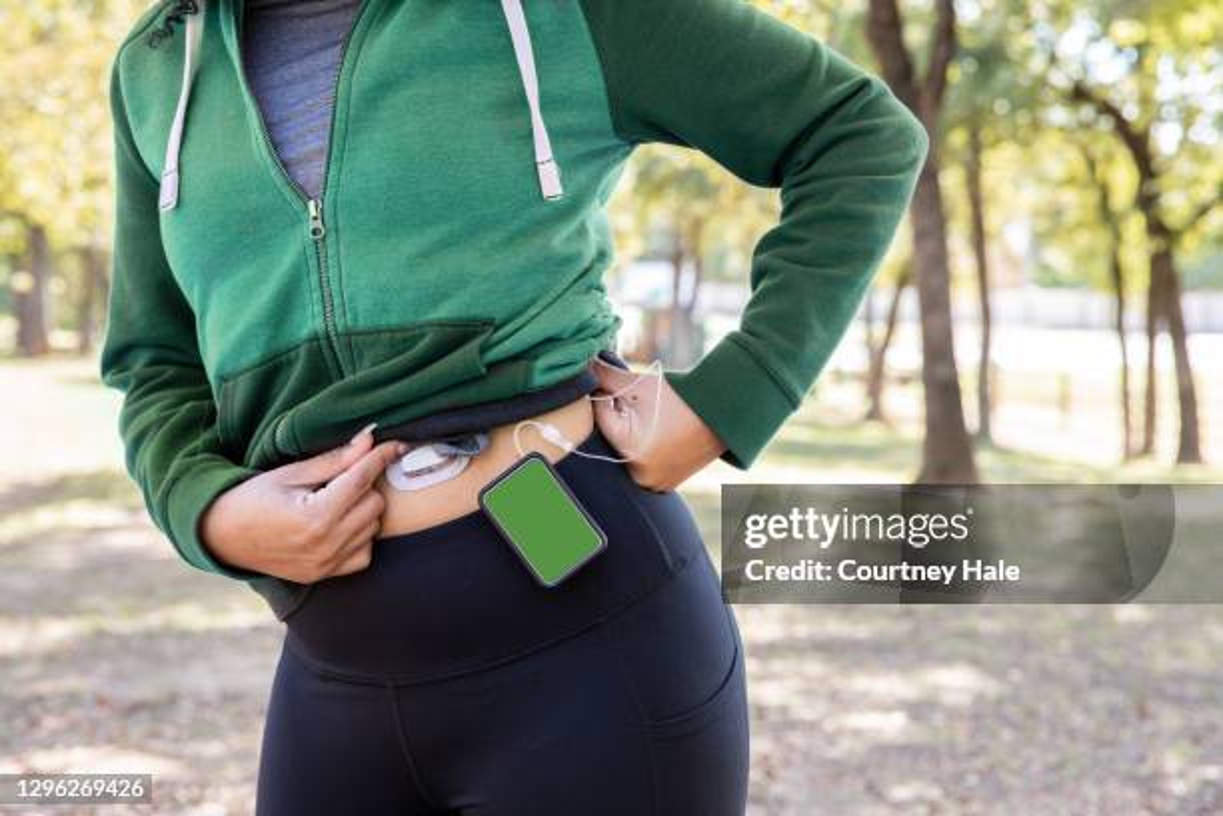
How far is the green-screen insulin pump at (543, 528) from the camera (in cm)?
135.4
